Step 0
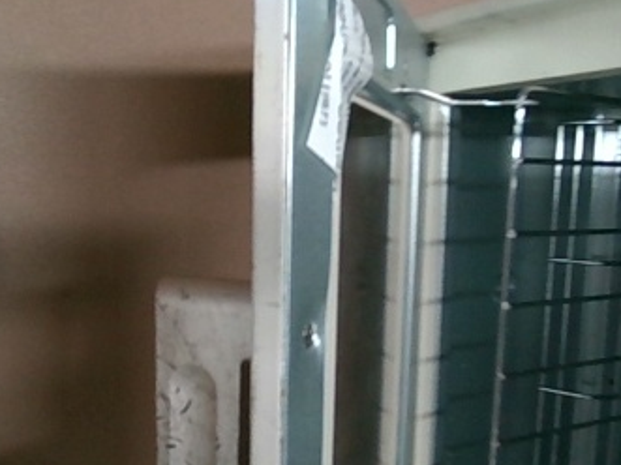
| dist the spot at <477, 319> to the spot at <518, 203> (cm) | 5.4 |
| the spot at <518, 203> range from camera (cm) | 31.6 |
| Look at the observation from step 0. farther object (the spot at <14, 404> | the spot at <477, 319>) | spot at <477, 319> |
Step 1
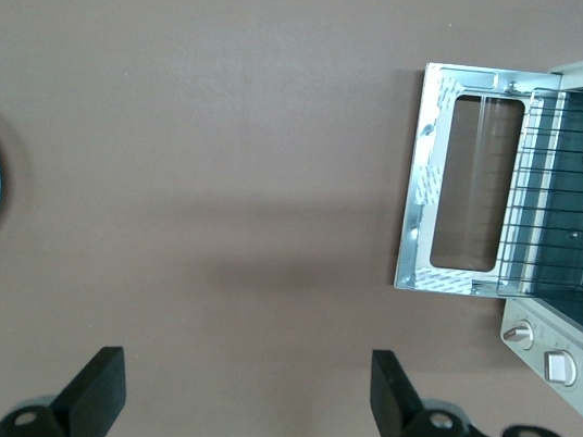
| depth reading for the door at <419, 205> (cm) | 54.1 |
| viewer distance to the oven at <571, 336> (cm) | 45.6 |
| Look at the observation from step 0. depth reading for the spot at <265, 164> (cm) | 13.1 |
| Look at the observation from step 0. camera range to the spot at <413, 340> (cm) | 28.3 |
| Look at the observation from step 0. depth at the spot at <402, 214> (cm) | 27.9 |
